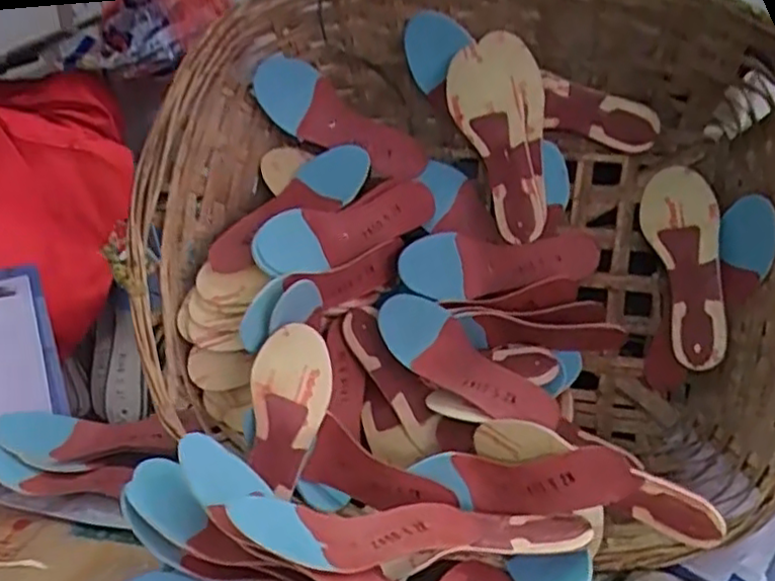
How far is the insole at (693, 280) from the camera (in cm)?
64.3
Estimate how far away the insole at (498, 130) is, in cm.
65.0
